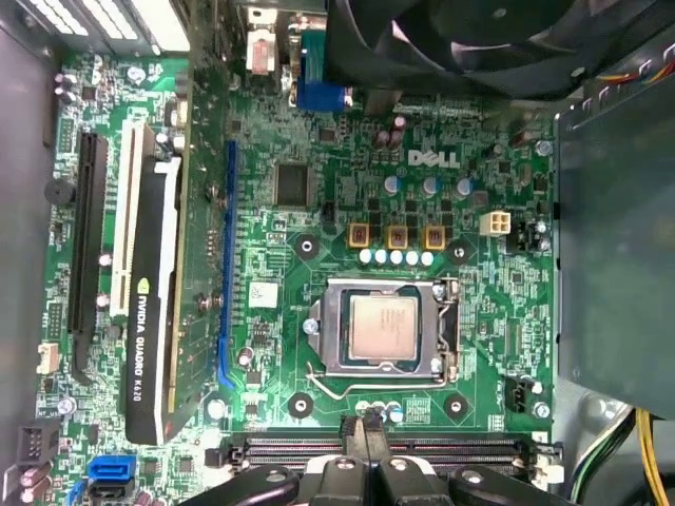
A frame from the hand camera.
(1) Depth of pixel 636,245 from the viewer?
Solution: about 16.9 centimetres
(2) When you look at this photo, can you tell me which of the two, pixel 382,463 or pixel 118,161, is positioned farther away from the camera that took it?
Solution: pixel 118,161
(3) Which object, pixel 215,117 or pixel 496,108, has more distance to the camera?
Solution: pixel 496,108
(4) What is the distance between pixel 382,463 and pixel 447,207, measured point to point?
Solution: about 13.4 centimetres
(5) Estimate how far from the lens pixel 447,207 is.
Solution: about 20.7 centimetres
(6) quick q: pixel 117,477 under 30 centimetres from the cam?
Solution: yes
